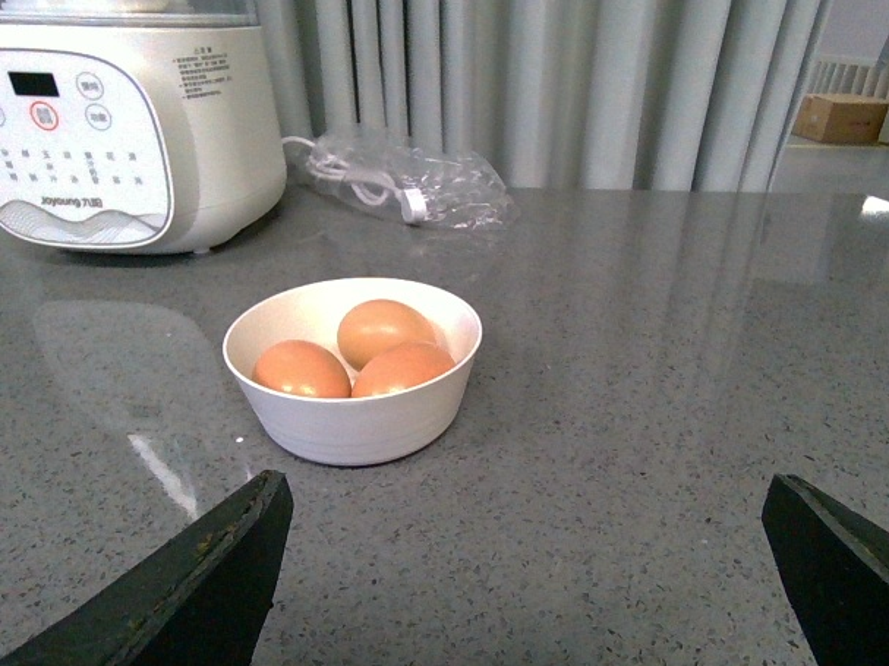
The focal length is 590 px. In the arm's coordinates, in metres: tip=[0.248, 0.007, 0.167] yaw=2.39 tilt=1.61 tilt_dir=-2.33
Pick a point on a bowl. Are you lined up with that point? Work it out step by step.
Bowl: at (382, 428)
Where the gripper would land if it went straight down: below the image
Offset right in the image ≈ -0.045 m
Offset up in the image ≈ 0.120 m
Image right, in the arm's axes = (cos(yaw), sin(yaw)) = (cos(2.39), sin(2.39)) = (-0.731, 0.683)
Image up, in the arm's axes = (-sin(yaw), cos(yaw)) = (-0.683, -0.731)
Move = offset right × image right + offset up × image up = -0.045 × (-0.731, 0.683) + 0.120 × (-0.683, -0.731) = (-0.049, -0.118) m
Target = tip + move = (0.248, 0.007) + (-0.049, -0.118) = (0.199, -0.111) m
Length of the move = √((-0.049)² + (-0.118)²) = 0.128 m
Lined up (within 0.02 m)? 0.128 ≥ 0.02, so no
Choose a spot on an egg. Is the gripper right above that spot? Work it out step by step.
Egg: at (298, 366)
Where the gripper would land if it went straight down: below the image
Offset right in the image ≈ -0.084 m
Offset up in the image ≈ 0.144 m
Image right, in the arm's axes = (cos(yaw), sin(yaw)) = (cos(2.39), sin(2.39)) = (-0.731, 0.683)
Image up, in the arm's axes = (-sin(yaw), cos(yaw)) = (-0.683, -0.731)
Move = offset right × image right + offset up × image up = -0.084 × (-0.731, 0.683) + 0.144 × (-0.683, -0.731) = (-0.037, -0.163) m
Target = tip + move = (0.248, 0.007) + (-0.037, -0.163) = (0.211, -0.156) m
Length of the move = √((-0.037)² + (-0.163)²) = 0.167 m
Lined up (within 0.02 m)? 0.167 ≥ 0.02, so no
